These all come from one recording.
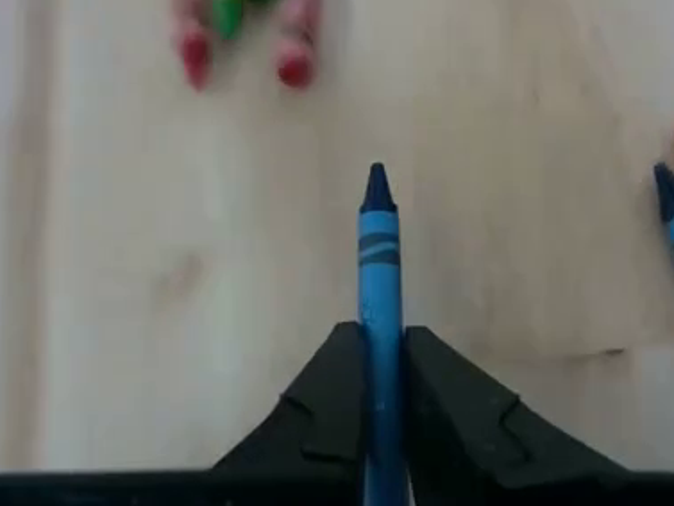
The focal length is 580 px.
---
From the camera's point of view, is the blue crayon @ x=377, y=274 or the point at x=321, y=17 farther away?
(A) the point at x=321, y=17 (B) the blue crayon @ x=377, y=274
(A) the point at x=321, y=17
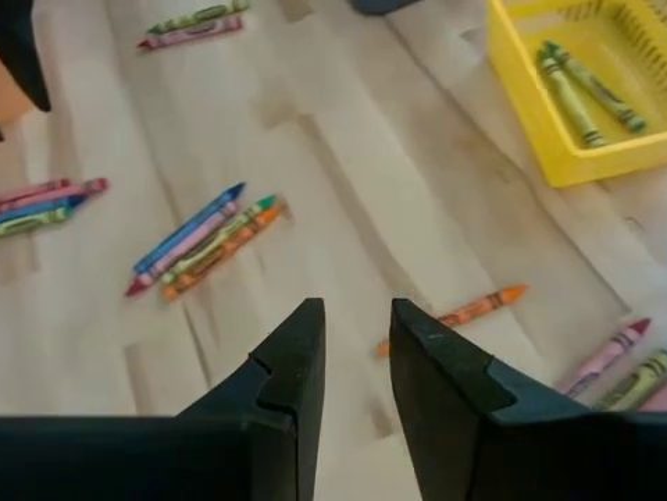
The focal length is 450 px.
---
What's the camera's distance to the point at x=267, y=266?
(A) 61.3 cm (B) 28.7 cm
(B) 28.7 cm
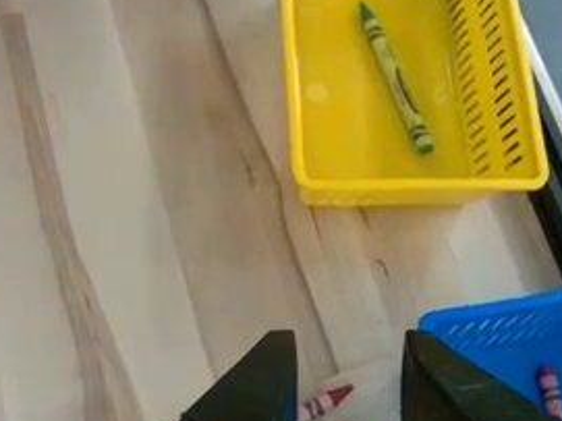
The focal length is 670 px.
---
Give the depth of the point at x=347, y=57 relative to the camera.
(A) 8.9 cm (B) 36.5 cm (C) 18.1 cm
(B) 36.5 cm
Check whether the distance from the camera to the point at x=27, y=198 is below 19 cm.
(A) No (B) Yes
(A) No
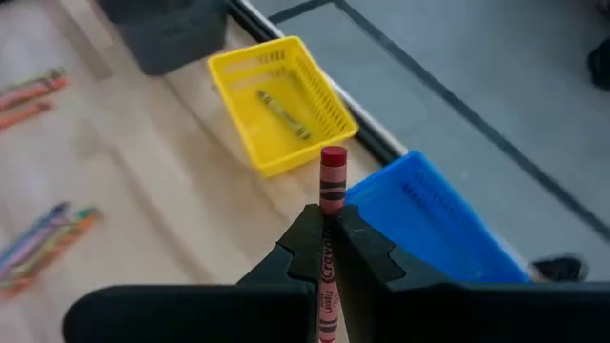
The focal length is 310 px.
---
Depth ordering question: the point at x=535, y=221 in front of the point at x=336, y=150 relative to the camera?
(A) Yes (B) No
(B) No
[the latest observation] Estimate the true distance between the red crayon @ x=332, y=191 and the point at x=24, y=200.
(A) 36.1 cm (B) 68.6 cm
(A) 36.1 cm
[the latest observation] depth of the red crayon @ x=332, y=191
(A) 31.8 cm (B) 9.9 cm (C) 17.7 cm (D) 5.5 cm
(B) 9.9 cm
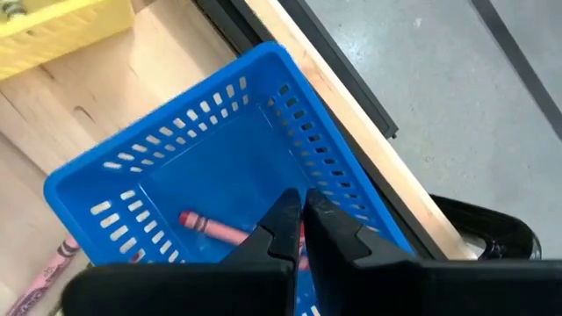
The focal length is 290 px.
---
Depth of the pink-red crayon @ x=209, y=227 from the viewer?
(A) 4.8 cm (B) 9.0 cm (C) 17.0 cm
(C) 17.0 cm
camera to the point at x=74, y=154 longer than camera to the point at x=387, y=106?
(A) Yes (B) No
(B) No
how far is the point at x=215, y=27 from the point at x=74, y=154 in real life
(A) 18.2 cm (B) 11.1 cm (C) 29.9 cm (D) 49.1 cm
(B) 11.1 cm
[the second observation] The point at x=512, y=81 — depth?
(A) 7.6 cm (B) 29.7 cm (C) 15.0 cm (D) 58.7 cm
(B) 29.7 cm
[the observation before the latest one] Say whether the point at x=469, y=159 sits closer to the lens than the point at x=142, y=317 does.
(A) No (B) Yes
(A) No
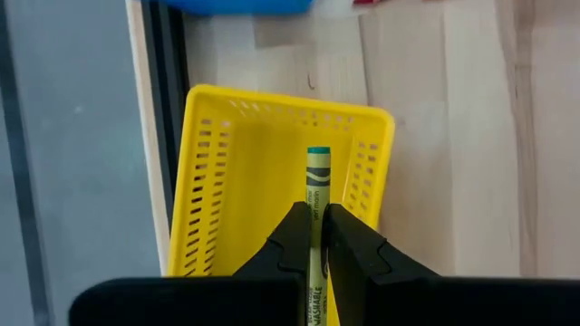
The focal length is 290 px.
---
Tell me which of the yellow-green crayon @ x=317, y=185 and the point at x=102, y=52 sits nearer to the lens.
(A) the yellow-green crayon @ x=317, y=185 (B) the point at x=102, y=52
(A) the yellow-green crayon @ x=317, y=185
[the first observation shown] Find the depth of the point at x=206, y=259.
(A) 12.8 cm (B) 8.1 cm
(A) 12.8 cm
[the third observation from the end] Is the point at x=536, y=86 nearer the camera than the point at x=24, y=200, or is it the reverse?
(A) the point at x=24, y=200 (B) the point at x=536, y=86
(A) the point at x=24, y=200
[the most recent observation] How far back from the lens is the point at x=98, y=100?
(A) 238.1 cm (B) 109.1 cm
(B) 109.1 cm
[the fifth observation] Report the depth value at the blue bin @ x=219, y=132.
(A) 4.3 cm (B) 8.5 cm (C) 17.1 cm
(C) 17.1 cm
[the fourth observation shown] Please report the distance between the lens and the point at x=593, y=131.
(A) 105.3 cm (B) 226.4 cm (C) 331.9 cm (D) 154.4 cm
(D) 154.4 cm
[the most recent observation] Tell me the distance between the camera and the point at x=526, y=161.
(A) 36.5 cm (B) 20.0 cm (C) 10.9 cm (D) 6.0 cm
(B) 20.0 cm
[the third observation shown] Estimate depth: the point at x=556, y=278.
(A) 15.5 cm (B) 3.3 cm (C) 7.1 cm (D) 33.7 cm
(D) 33.7 cm
